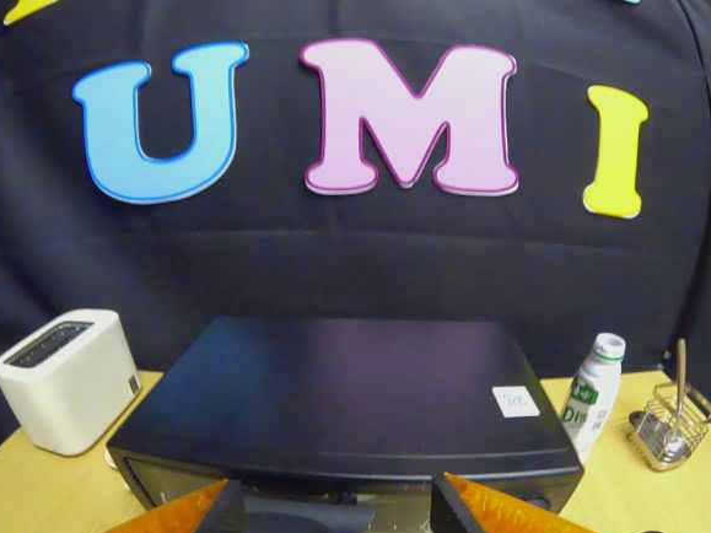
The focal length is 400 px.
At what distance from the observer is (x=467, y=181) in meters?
0.674

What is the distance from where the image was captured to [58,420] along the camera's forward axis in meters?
0.373

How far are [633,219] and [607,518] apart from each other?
0.680 m

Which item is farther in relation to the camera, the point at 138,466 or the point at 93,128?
the point at 93,128

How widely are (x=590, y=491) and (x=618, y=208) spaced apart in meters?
0.630

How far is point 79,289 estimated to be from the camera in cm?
68.4

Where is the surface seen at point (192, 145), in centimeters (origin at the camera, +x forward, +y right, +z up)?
(62.6, -27.4, 24.7)

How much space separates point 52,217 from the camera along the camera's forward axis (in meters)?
0.630

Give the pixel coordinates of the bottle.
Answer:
[593,393]

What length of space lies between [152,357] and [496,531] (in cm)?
81.4

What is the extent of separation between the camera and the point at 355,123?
63.4cm

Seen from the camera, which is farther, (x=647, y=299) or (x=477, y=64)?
(x=647, y=299)

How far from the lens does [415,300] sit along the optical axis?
0.738 meters

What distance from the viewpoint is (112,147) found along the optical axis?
60.9 centimetres

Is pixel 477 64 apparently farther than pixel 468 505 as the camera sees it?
Yes

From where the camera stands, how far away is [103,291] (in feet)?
2.267

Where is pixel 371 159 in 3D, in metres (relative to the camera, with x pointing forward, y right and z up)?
(0.656, 0.028, 0.208)

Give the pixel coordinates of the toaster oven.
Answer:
[340, 403]

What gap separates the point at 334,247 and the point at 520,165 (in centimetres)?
37.8
